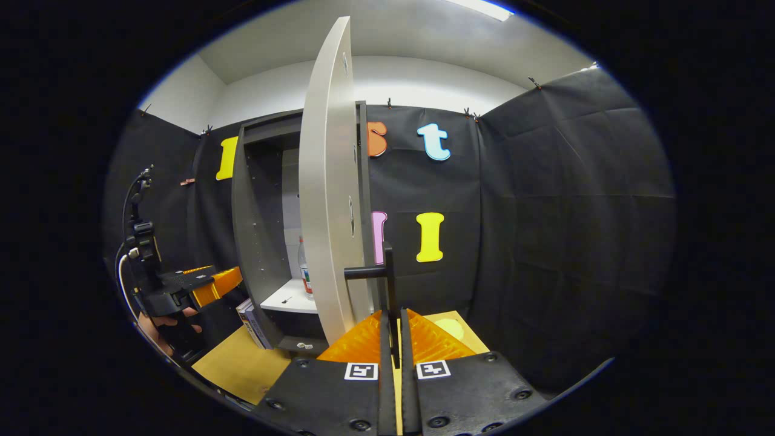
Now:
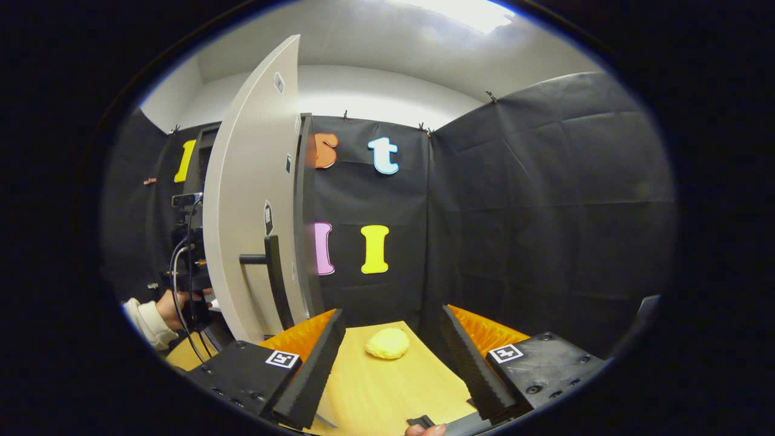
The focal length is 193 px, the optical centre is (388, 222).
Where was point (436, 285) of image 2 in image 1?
[489, 274]
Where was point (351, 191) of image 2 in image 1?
[405, 178]
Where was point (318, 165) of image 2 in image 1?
[370, 154]
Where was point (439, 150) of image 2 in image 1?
[489, 135]
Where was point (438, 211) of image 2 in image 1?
[492, 198]
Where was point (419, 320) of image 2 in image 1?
[469, 310]
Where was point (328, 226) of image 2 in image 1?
[383, 215]
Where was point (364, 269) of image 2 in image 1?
[419, 257]
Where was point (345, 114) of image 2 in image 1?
[388, 102]
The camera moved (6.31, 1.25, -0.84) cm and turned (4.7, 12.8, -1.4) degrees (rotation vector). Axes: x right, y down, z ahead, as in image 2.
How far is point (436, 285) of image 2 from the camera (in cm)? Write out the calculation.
Same point in image 1: (489, 274)
Lens distortion: too large to triangulate
Depth: about 96.2 cm
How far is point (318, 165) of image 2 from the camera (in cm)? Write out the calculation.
Same point in image 1: (370, 154)
Lens distortion: too large to triangulate
Depth: about 85.8 cm
